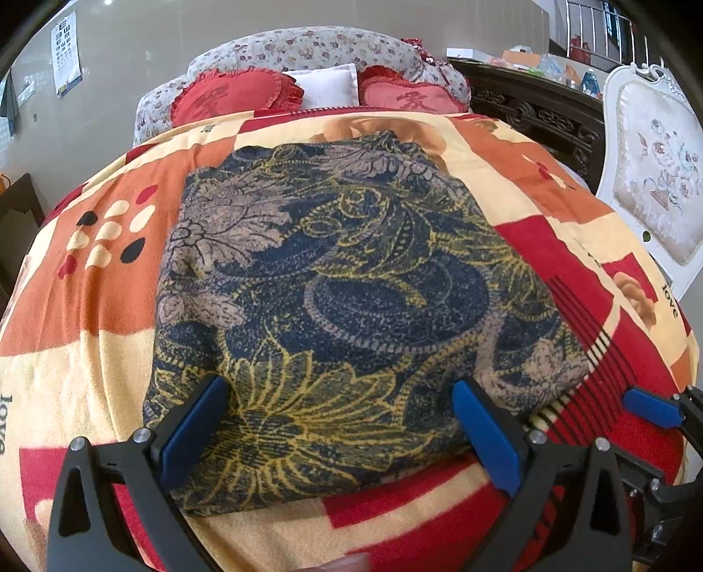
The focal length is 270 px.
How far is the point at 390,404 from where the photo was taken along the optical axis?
0.095m

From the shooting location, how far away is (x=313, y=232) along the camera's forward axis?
0.152 metres

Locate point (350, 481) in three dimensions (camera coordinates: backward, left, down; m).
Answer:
(-0.078, -0.004, 0.062)

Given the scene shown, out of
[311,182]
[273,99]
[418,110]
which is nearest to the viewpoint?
[311,182]

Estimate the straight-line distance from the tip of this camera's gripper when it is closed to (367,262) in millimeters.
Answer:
56

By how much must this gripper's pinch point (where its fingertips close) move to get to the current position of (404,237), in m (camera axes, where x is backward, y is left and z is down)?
(-0.009, -0.035, -0.069)

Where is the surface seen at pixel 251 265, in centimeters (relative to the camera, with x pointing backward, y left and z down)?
(-14.1, 4.9, -1.9)

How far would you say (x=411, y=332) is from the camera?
10.9 cm

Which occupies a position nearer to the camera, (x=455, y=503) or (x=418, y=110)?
(x=455, y=503)

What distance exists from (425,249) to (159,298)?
0.485 feet

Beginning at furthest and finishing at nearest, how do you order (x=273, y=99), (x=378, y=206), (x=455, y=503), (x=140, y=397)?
(x=273, y=99)
(x=378, y=206)
(x=140, y=397)
(x=455, y=503)

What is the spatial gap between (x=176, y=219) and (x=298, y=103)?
586 millimetres

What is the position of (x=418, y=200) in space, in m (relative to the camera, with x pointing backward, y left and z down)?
(-0.153, -0.048, -0.061)

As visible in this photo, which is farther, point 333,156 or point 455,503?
point 333,156

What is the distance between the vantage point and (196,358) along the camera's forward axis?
10.5 cm

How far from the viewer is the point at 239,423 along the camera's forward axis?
0.092 m

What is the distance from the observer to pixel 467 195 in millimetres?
170

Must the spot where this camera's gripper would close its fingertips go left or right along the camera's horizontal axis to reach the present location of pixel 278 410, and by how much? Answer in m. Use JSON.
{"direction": "left", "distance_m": 0.023}

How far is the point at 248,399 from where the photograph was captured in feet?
0.321

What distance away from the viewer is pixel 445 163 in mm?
248

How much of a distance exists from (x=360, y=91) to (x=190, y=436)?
38.74 inches

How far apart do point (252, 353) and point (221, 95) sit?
0.771m

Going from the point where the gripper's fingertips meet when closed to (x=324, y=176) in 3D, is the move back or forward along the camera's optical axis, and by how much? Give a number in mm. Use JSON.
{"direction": "forward", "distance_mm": 69}

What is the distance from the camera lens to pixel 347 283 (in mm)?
125

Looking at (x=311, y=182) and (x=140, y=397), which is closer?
(x=140, y=397)

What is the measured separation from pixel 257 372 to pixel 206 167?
228 mm

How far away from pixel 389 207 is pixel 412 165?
0.225ft
